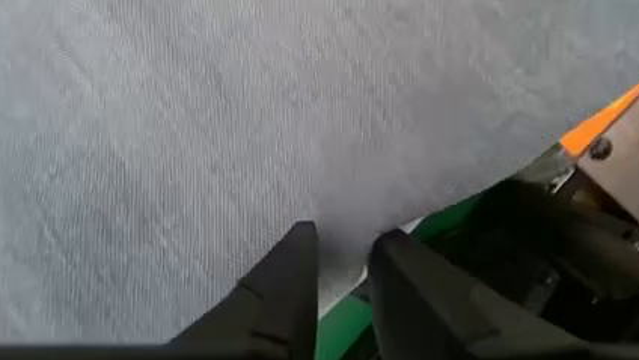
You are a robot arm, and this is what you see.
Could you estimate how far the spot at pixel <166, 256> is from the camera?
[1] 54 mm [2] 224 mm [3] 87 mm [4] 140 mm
[4] 140 mm
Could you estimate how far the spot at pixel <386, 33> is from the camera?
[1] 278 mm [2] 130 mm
[2] 130 mm
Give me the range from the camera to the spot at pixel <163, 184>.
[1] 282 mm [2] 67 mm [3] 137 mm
[3] 137 mm
